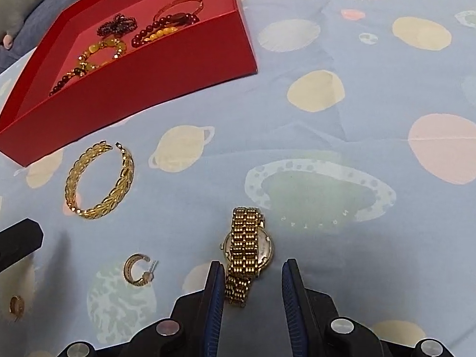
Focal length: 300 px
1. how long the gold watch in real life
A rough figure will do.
Around 4 cm.
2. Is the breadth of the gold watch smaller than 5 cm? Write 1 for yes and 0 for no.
1
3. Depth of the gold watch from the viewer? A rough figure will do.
Around 13 cm.
